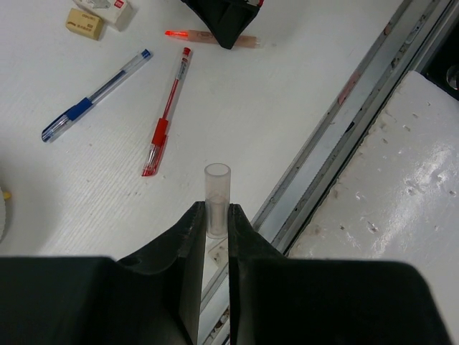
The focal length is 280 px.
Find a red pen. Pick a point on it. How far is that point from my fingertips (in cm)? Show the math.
Where the fingertips would meet: at (216, 208), depth ≈ 14.9 cm
Red pen: at (160, 136), depth ≈ 30.1 cm
Forward = object depth − fingertip depth = 30.1 − 14.9 = 15.2 cm
Right of the fingertips ≈ -6.6 cm
Down from the fingertips ≈ -6.0 cm
Total distance = √(forward² + right² + down²) = √(15.2² + (-6.6)² + (-6.0)²) = 17.6 cm
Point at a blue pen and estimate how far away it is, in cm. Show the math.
Pixel: (64, 121)
Opposite edges: (42, 140), (148, 50)
Span in pixels = √((148 − 42)² + (140 − 50)²) = 139 px
Real span ≈ 14.8 cm
Distance = focal length × real span ÷ span in pixels = 280 × 14.8 ÷ 139 = 29.8 cm
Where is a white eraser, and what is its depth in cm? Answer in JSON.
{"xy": [115, 12], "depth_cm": 29.5}
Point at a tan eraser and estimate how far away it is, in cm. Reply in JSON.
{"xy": [82, 23], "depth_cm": 29.7}
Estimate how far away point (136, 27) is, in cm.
31.1
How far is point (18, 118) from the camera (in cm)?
30.3
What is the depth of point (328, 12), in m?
0.320
